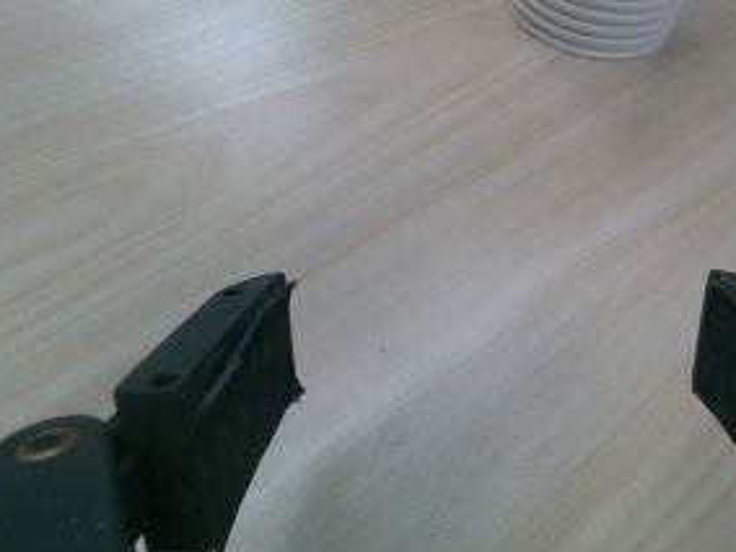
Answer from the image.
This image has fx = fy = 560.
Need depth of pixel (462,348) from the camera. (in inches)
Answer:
5.9 in.
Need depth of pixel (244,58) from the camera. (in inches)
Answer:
8.5 in.
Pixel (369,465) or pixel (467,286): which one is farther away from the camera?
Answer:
Pixel (467,286).
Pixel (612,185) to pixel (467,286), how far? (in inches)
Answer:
2.6 in.
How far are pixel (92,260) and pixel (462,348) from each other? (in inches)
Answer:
4.2 in.
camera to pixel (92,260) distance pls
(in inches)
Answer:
6.6 in.
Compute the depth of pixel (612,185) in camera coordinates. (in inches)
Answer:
7.1 in.
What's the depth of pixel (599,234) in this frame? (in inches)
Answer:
6.7 in.
